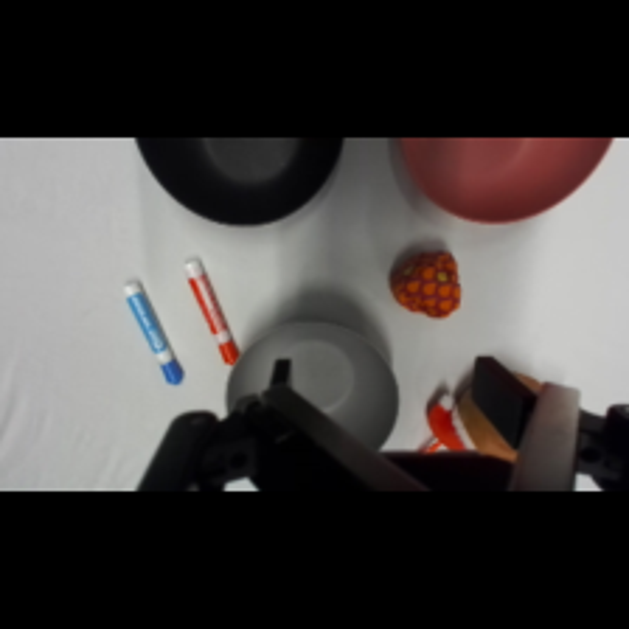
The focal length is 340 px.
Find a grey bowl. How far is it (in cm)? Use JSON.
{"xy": [324, 377], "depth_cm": 39.2}
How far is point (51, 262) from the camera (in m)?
0.367
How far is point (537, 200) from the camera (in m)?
0.296
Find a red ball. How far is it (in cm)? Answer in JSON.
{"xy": [425, 282], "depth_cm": 30.8}
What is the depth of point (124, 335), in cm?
38.8
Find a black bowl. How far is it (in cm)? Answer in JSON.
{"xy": [240, 200], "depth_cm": 33.2}
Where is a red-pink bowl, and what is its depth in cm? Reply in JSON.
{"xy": [498, 172], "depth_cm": 33.1}
